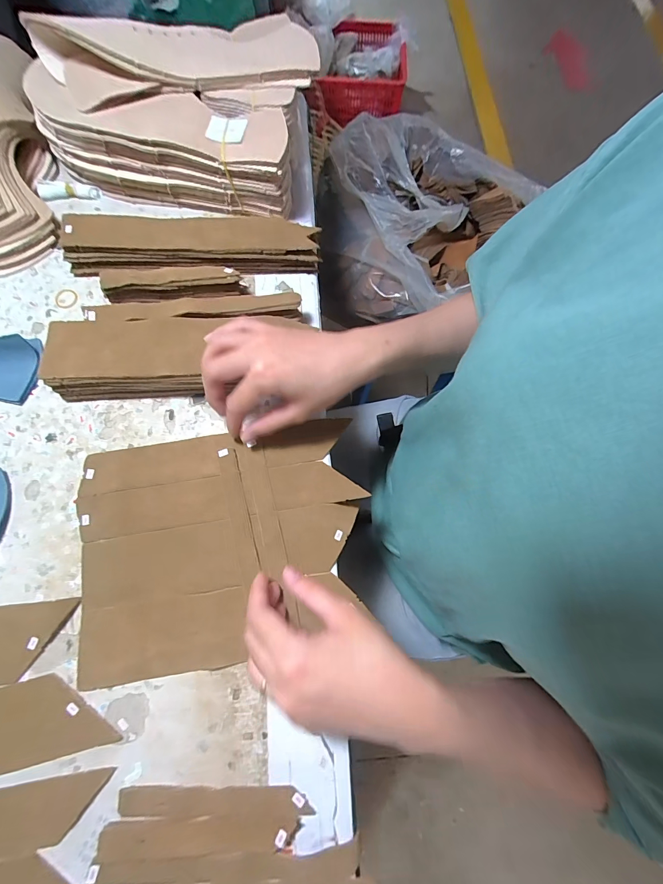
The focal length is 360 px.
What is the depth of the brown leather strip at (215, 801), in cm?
24.7
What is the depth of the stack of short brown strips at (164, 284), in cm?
34.6
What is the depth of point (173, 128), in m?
0.333
